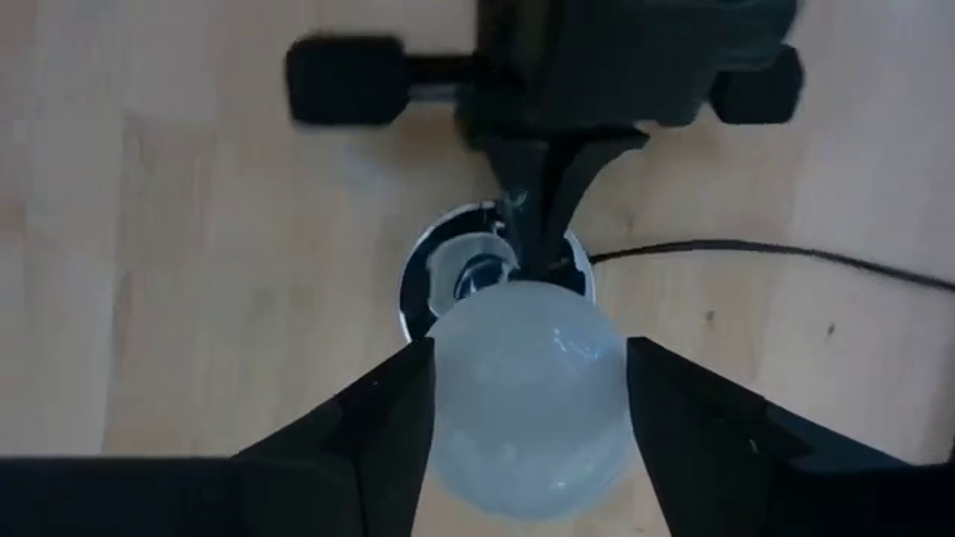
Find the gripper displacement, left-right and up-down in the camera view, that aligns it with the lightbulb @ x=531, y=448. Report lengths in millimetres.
1 mm right and 20 mm down
